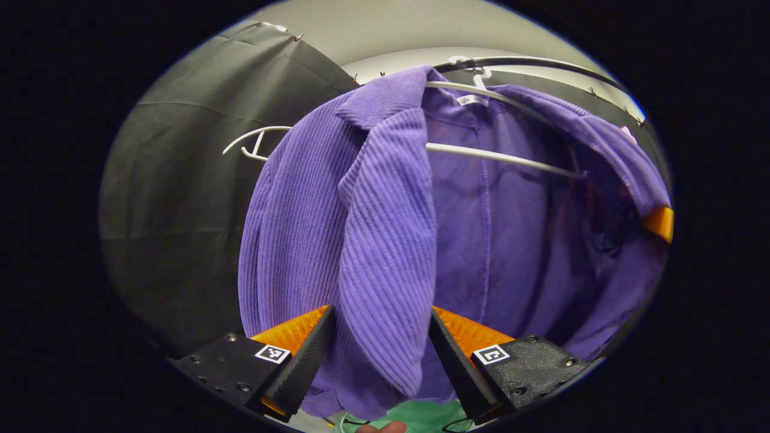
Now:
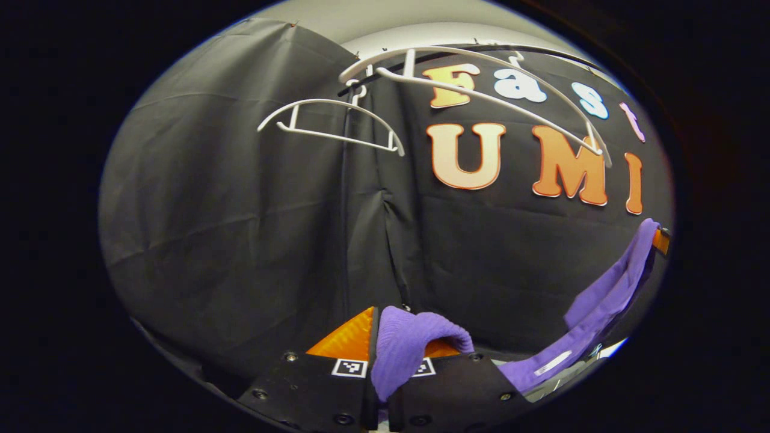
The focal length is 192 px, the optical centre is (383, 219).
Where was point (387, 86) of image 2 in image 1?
hidden
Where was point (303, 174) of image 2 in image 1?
hidden
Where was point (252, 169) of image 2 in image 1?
[227, 186]
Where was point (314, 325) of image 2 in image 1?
hidden
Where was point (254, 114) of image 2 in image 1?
[237, 133]
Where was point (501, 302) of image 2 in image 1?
hidden
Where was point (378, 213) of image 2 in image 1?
hidden
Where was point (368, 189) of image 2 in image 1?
hidden
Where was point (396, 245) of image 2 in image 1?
hidden
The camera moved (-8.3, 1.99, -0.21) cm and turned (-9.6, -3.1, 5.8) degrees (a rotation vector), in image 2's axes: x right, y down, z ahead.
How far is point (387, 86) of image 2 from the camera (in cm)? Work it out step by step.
In image 1: hidden, so can't triangulate
Depth ≈ 79.6 cm
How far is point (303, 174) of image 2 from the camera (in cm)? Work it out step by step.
In image 1: hidden, so can't triangulate
Depth ≈ 56.2 cm
